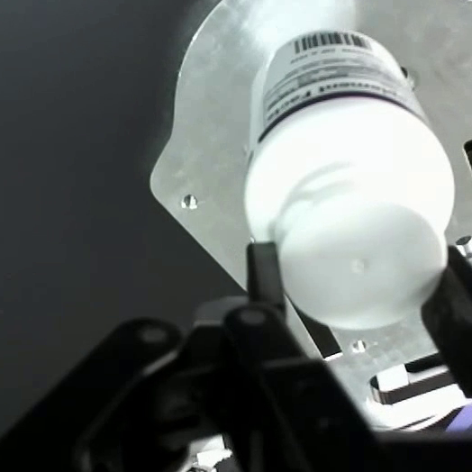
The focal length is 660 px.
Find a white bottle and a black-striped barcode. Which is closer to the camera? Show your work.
White bottle: at (348, 175), depth ≈ 15.8 cm
Black-striped barcode: at (316, 40), depth ≈ 21.5 cm
Depths: 15.8 < 21.5
Closer to the camera: white bottle
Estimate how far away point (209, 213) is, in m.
0.343
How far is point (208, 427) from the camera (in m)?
0.121
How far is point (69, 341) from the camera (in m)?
0.405
